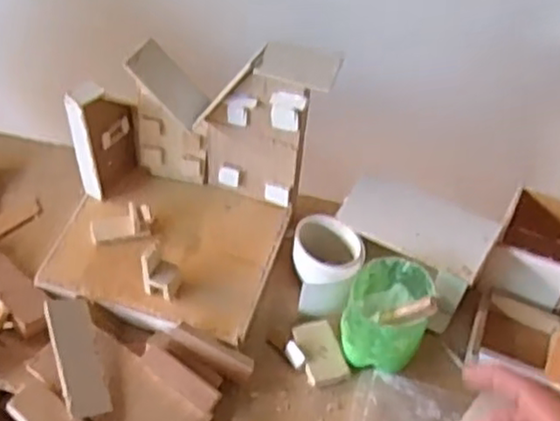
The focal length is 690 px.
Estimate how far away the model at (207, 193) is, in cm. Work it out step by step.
Edges: (267, 43), (174, 327)
Physical size ≈ 23.0 cm
Size in pixels = √((267 − 174)² + (327 − 43)²) = 299 px
Depth = focal length × physical size ÷ size in pixels = 690 × 23.0 ÷ 299 = 53.1 cm
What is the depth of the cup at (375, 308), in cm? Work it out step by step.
Edges: (389, 256), (389, 373)
Physical size ≈ 8.5 cm
Size in pixels = 373 − 256 = 117 px
Depth = focal length × physical size ÷ size in pixels = 690 × 8.5 ÷ 117 = 50.1 cm
